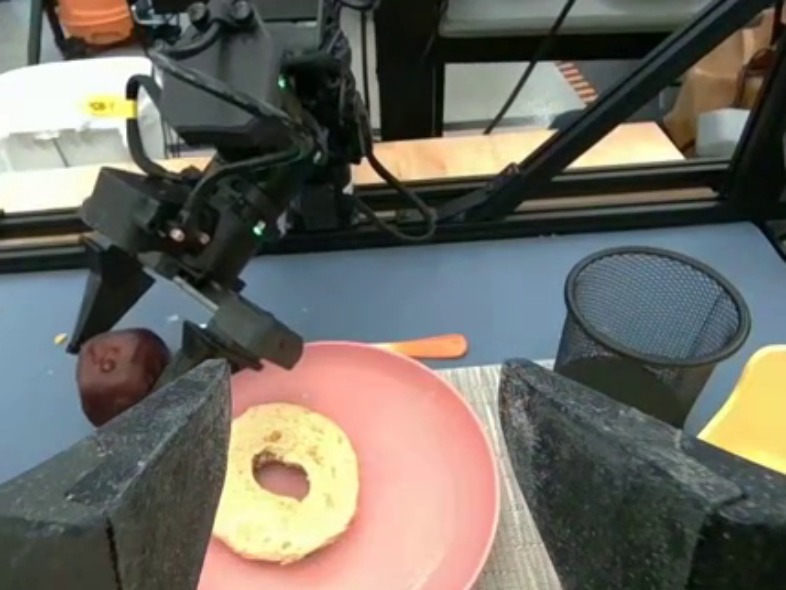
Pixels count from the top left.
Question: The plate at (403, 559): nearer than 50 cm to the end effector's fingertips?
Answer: Yes.

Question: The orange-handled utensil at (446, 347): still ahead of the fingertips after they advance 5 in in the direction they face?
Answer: Yes.

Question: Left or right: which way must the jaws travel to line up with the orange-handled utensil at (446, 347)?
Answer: Right.

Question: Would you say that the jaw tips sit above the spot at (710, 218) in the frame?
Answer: No.

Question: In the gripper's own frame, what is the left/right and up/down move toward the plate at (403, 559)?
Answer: Right 3.4 cm, then down 19.4 cm.

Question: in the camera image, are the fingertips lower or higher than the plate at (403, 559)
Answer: Higher.

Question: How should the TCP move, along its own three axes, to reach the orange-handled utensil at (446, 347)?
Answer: Right 8.0 cm, then down 13.5 cm, then forward 29.9 cm.

